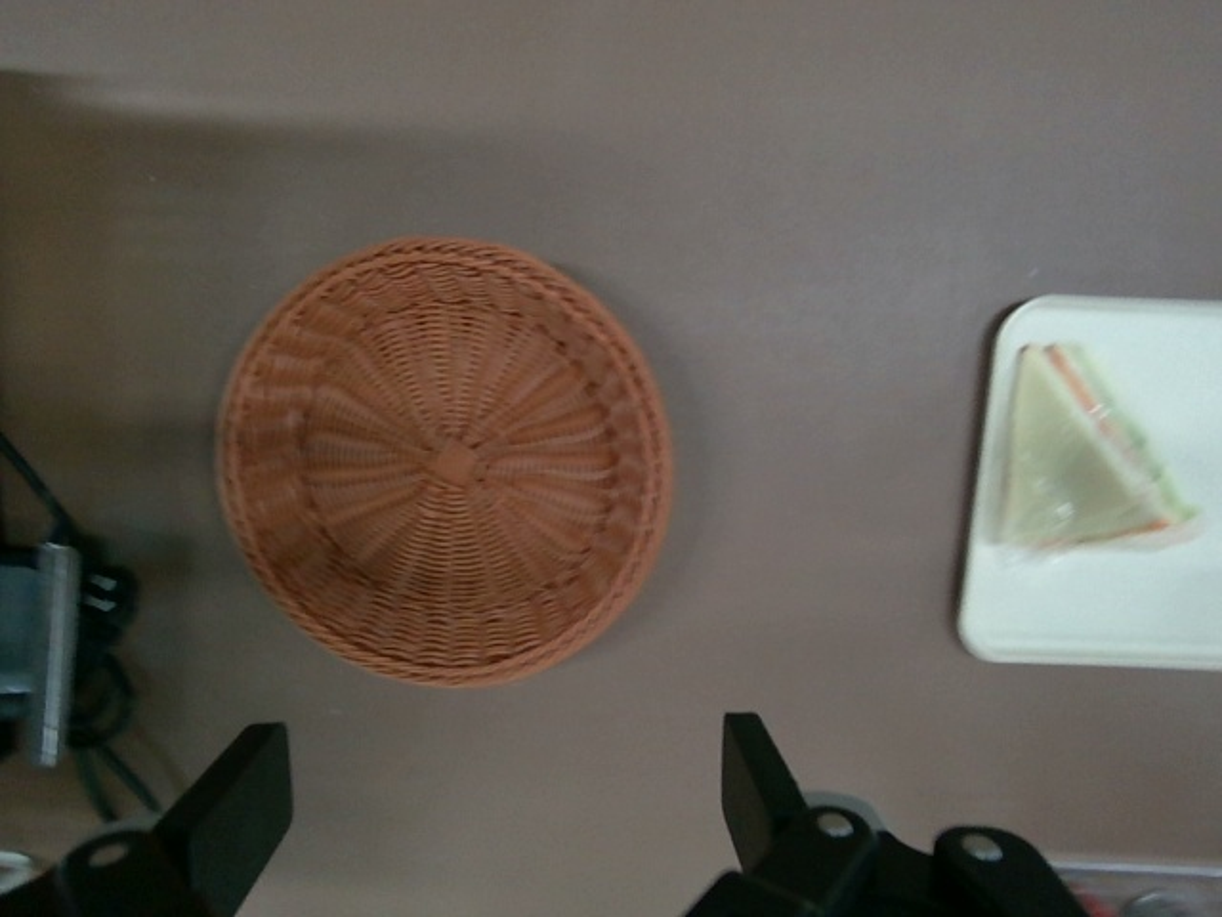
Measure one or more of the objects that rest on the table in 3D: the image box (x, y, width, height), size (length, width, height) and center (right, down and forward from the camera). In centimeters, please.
1. round wicker basket: [220, 239, 452, 447], [28.6, 28.4, 5.7], [-10.6, 0.6, 50.5] cm

